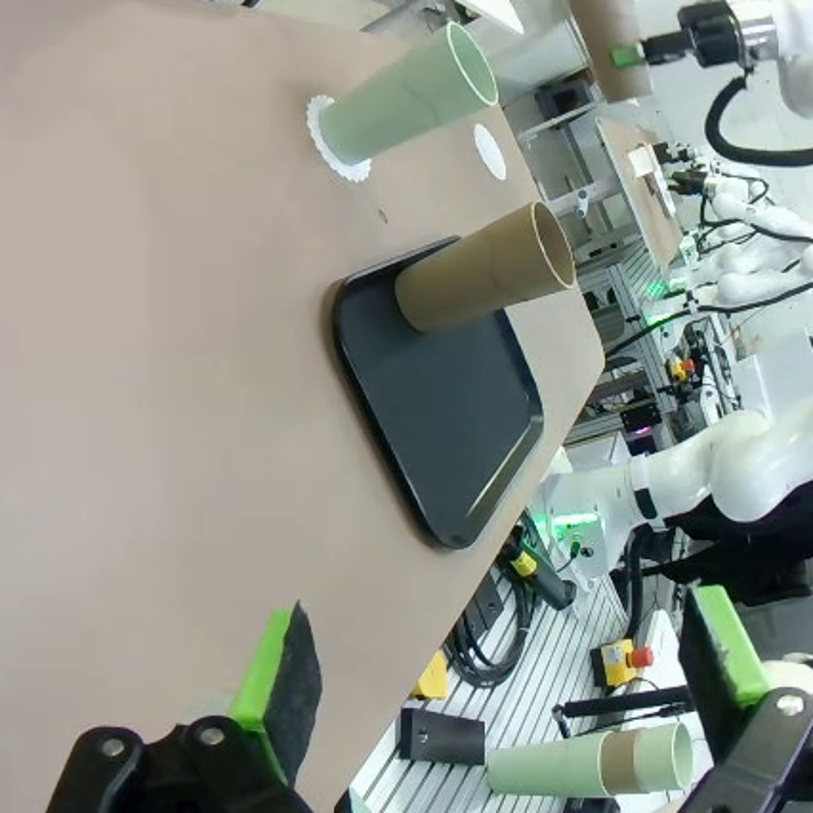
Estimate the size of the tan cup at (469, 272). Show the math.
True span ≈ 16.9 cm
Opposite edges: (398, 296), (565, 241)
Span in pixels = sqrt((565 - 398)^2 + (296 - 241)^2) = 176 px
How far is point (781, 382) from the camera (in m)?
2.544
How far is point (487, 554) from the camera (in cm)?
66.6
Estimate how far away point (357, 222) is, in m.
0.645
